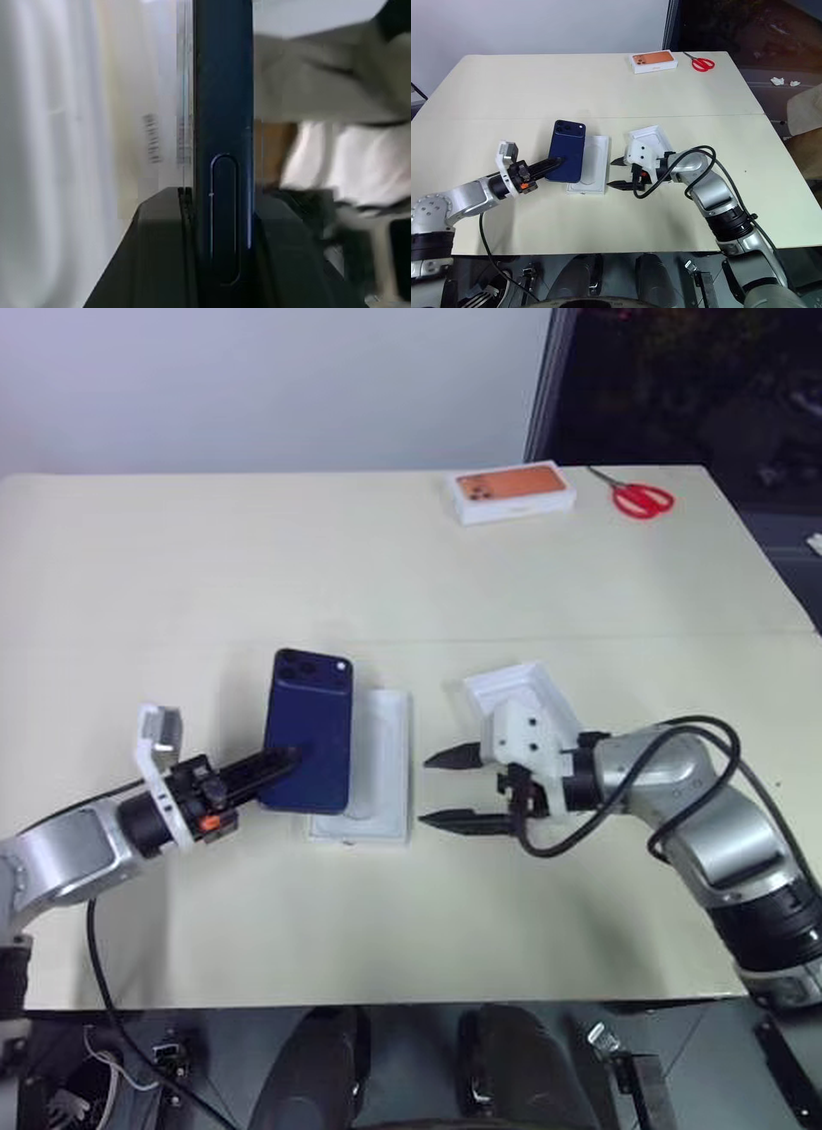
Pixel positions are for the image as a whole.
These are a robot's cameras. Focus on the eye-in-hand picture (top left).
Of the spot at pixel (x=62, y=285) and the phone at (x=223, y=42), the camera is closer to the phone at (x=223, y=42).
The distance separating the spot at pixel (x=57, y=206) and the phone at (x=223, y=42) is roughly 147 millimetres.
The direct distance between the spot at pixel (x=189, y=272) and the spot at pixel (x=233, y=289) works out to 7 millimetres.
